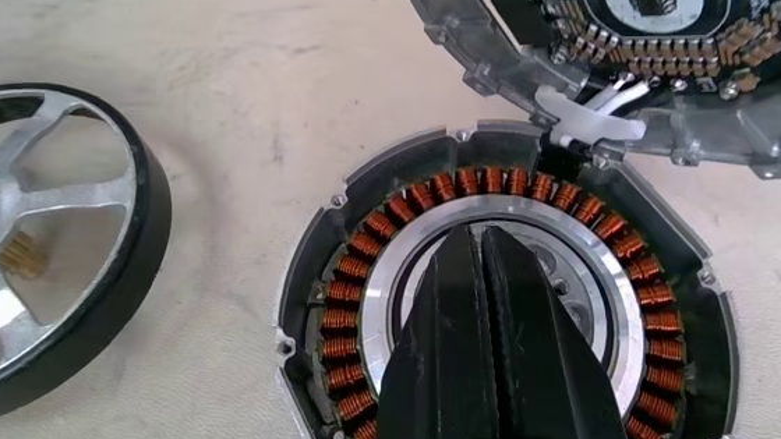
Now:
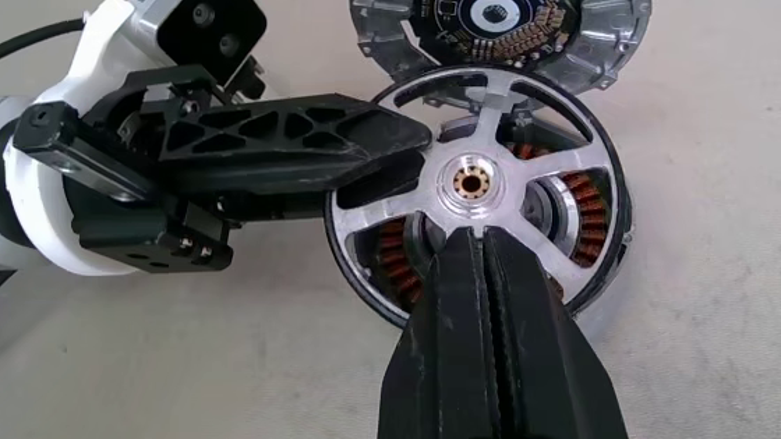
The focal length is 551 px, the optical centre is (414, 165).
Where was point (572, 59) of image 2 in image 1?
[742, 119]
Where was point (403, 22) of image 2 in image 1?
out of view
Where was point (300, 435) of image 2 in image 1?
out of view
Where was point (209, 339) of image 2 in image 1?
[56, 316]
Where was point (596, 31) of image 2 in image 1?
out of view
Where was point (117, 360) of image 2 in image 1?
out of view
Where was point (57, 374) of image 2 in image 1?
out of view
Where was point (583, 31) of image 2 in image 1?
out of view
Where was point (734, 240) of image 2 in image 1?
out of view
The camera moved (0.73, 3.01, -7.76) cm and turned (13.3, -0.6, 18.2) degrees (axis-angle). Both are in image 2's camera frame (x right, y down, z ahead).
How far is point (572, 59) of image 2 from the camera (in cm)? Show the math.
Same point in image 1: (742, 119)
Lens distortion: small
Without the rotation = (742, 119) rotated by (-13.3, 0.6, -18.2) degrees = (735, 144)
Shift in x = 735 - 572 = 163 px
Pixels from centre = 735 - 414 = 321 px
Depth = (focal length × move right - pixels from centre × move ahead) / shift = (551 × 0.73 - 321 × (-7.76)) / 163 = (402.23 - (-2490.96)) / 163 = 2893.19 / 163 = 17.7 cm
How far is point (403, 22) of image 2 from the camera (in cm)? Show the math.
Same point in image 1: out of view, so can't triangulate
Estimated depth ≈ 17.0 cm
